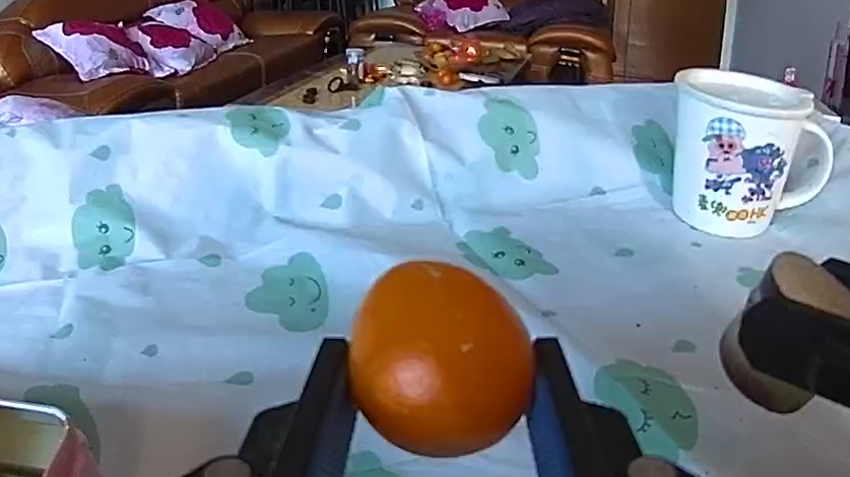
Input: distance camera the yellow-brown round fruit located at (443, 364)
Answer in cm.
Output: I'd estimate 10.0 cm.
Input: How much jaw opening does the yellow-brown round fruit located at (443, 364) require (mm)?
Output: It measures about 32 mm.
